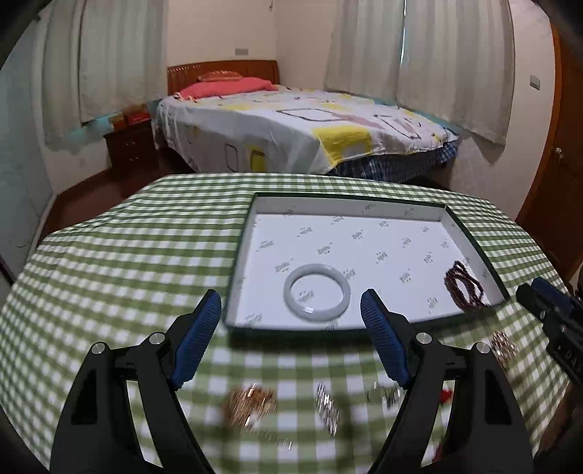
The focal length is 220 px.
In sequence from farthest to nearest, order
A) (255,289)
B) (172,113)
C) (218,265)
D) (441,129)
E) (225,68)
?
1. (225,68)
2. (172,113)
3. (441,129)
4. (218,265)
5. (255,289)

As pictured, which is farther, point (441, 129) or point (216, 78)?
point (216, 78)

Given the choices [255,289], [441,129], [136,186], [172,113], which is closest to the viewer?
[255,289]

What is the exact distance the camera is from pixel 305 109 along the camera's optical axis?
76.6 centimetres

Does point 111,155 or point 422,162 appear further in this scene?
point 111,155

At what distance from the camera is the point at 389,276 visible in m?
0.25

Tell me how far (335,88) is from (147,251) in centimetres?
216.7

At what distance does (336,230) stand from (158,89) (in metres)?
2.27

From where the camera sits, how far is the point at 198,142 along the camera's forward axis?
1.02 m

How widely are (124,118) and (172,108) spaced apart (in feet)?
1.95

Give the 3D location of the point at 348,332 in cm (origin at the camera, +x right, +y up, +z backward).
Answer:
(4.6, -7.9, -16.8)

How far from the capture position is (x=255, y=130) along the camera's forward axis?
629 millimetres

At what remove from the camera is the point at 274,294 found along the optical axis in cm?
22.8

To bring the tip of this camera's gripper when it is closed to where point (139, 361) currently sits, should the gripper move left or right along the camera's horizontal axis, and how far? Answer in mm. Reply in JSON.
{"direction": "left", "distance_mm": 53}

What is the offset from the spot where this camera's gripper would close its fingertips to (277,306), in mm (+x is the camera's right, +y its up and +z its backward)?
(-14, -36, -86)

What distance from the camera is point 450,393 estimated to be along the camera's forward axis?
13.3cm

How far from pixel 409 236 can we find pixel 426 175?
1.63m

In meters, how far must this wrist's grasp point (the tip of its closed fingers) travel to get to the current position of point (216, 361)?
0.11

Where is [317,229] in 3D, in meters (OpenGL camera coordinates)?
(0.036, 0.009, -0.315)

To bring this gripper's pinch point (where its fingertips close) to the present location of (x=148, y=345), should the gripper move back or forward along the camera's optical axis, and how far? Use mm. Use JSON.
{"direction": "back", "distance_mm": 66}

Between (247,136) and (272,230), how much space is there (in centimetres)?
49.0

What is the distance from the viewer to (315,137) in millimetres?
483

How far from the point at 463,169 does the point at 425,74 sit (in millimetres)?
778

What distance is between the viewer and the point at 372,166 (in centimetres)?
63.0

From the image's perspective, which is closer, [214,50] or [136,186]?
[136,186]

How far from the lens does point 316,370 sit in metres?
0.17

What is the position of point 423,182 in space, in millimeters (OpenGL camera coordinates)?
(1076, 427, -1567)
